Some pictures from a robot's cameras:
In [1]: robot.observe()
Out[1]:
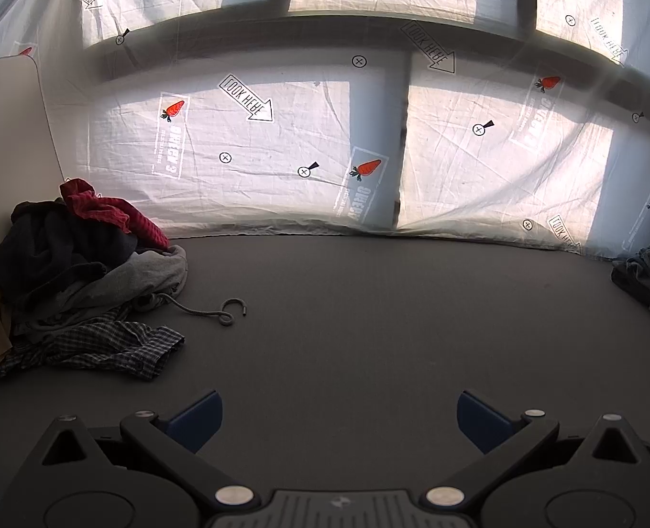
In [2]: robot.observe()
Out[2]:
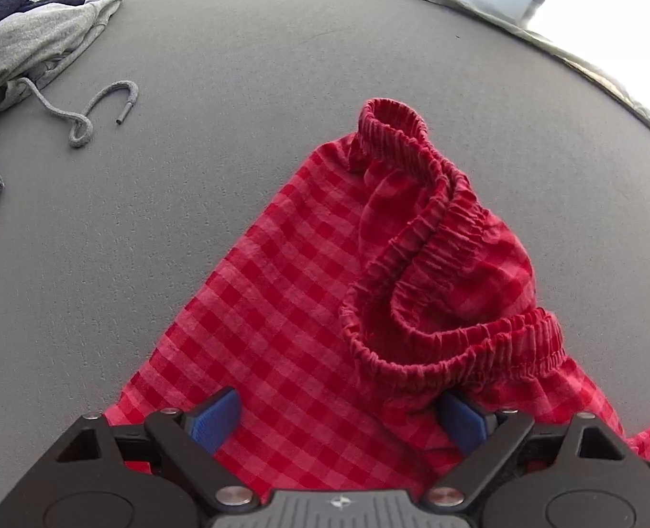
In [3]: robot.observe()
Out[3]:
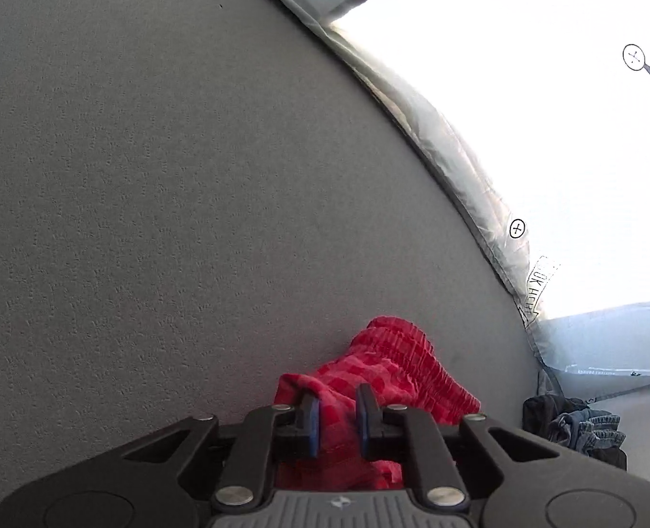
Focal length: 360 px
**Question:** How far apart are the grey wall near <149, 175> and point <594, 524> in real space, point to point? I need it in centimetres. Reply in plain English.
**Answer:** It's about 22.6 centimetres.

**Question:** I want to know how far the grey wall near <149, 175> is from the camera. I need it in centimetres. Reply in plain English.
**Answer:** Approximately 18.0 centimetres.

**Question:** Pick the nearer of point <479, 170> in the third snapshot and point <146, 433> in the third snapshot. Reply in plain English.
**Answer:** I'd say point <146, 433> in the third snapshot.

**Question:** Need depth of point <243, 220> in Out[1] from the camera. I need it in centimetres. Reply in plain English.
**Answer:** 89.8 centimetres from the camera.

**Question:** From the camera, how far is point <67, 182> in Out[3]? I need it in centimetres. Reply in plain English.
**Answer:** It's 14.6 centimetres away.

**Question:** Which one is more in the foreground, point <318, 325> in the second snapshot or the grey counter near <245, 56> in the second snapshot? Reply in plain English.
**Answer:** I'd say point <318, 325> in the second snapshot.

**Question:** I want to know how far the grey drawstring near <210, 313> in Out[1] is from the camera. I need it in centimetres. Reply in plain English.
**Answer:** 59.0 centimetres or so.

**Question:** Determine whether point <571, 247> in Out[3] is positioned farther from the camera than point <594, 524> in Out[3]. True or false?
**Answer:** true

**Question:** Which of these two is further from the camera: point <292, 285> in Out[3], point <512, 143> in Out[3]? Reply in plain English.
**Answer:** Probably point <512, 143> in Out[3].

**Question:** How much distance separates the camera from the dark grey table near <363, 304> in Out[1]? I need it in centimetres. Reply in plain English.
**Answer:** The dark grey table near <363, 304> in Out[1] sits about 61.9 centimetres away.

